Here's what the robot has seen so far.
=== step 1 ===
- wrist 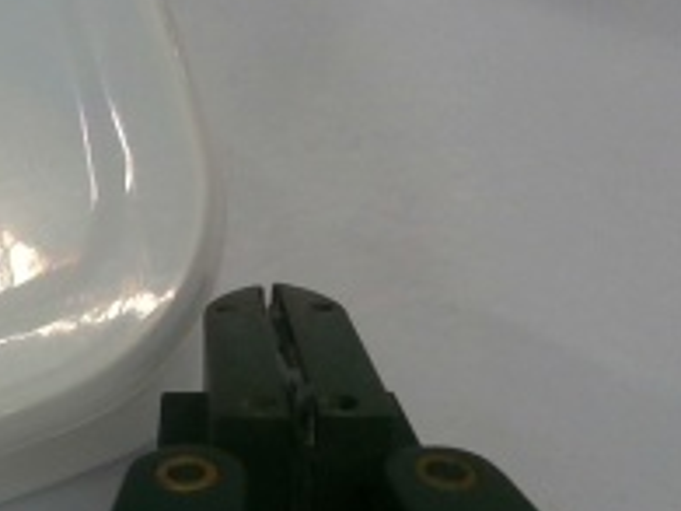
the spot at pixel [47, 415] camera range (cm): 13.6
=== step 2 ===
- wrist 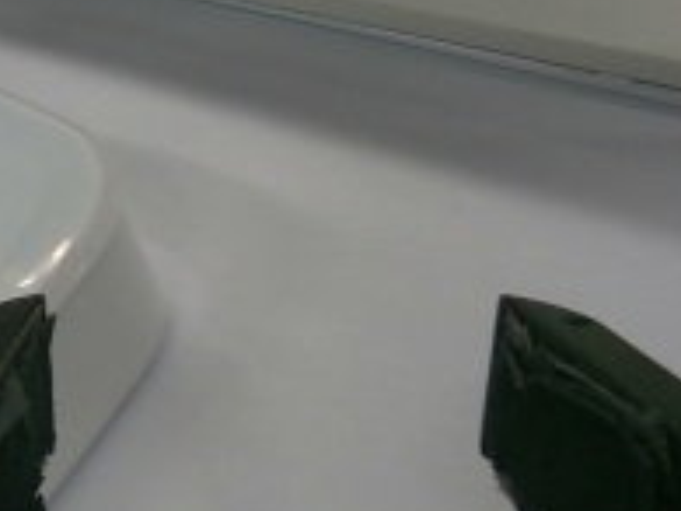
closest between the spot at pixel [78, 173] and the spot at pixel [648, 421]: spot at pixel [648, 421]
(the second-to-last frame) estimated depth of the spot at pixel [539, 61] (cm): 19.6
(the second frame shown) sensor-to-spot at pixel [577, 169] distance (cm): 23.3
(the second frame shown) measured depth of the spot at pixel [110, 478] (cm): 19.2
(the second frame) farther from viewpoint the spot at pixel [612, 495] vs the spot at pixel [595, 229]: spot at pixel [595, 229]
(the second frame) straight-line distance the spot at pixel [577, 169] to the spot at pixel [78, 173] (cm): 14.2
